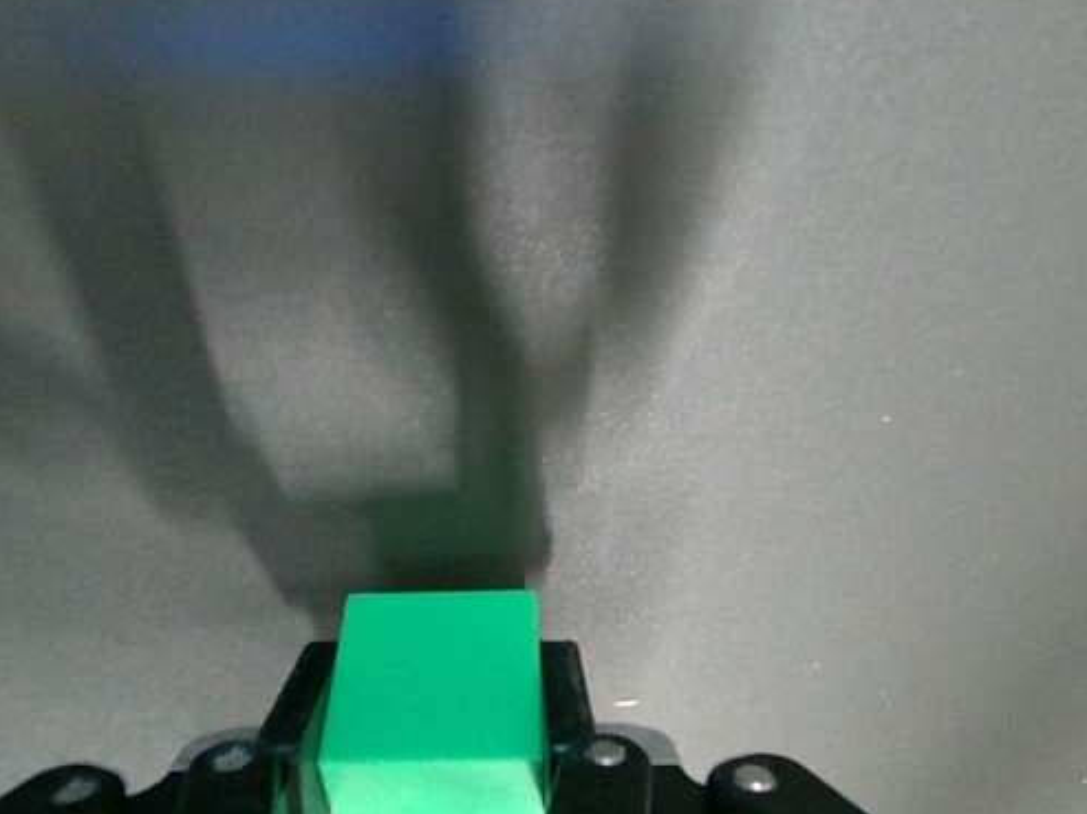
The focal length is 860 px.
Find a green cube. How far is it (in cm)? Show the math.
Position in the image: (433, 748)
Edge pixels: (325, 733), (543, 733)
Apparent size = 543 − 325 = 218 px
Actual size ≈ 3.3 cm
Depth = focal length × actual size / apparent size = 860 × 3.3 / 218 = 13.0 cm
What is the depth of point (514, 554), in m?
0.161
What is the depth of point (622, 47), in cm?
10.1
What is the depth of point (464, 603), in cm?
14.9
